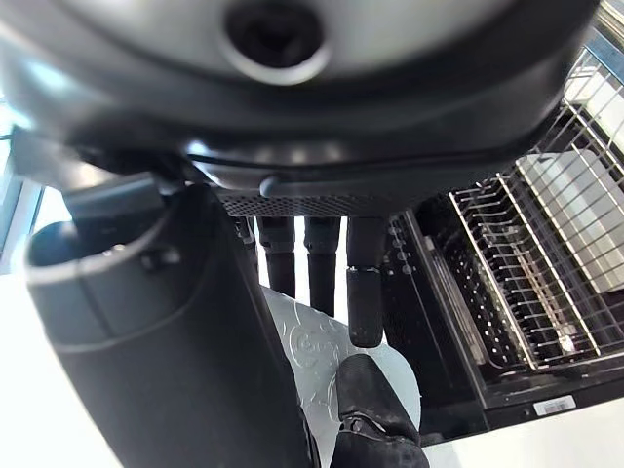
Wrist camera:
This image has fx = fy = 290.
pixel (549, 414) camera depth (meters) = 0.356
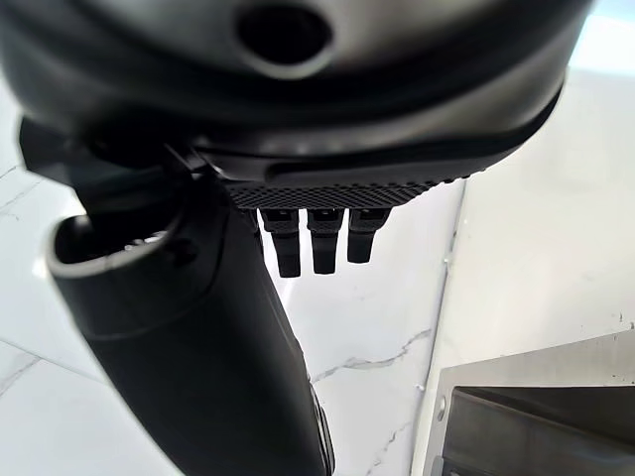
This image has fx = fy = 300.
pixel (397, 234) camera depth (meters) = 0.512
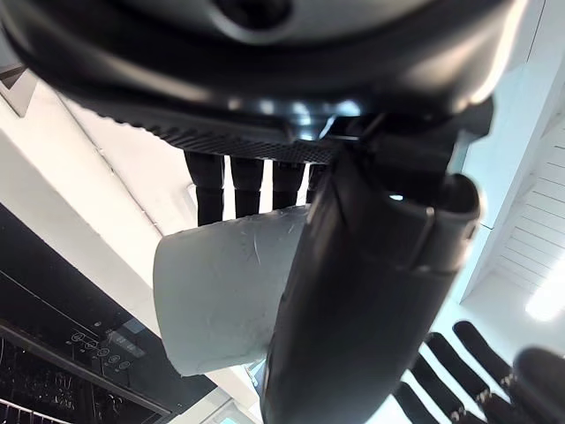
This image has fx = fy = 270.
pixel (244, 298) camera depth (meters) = 0.094
